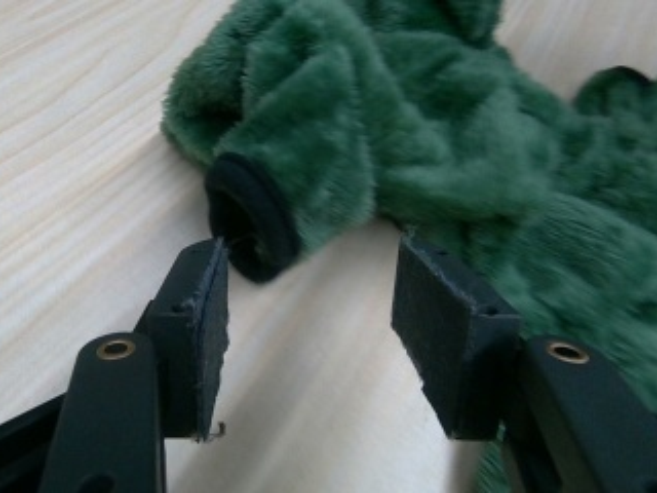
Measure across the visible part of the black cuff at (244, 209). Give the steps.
Actual span ≈ 3.9 cm
Edges: (214, 163), (284, 268)
Apparent span = √((284 − 214)² + (268 − 163)²) = 126 px
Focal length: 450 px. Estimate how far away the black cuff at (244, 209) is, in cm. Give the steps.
Distance = focal length × actual span ÷ apparent span = 450 × 3.9 ÷ 126 = 13.9 cm
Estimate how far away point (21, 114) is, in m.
0.19
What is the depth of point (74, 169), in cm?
18.1
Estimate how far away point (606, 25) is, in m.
0.29
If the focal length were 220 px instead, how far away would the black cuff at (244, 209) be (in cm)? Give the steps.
Distance = focal length × actual span ÷ apparent span = 220 × 3.9 ÷ 126 = 6.8 cm
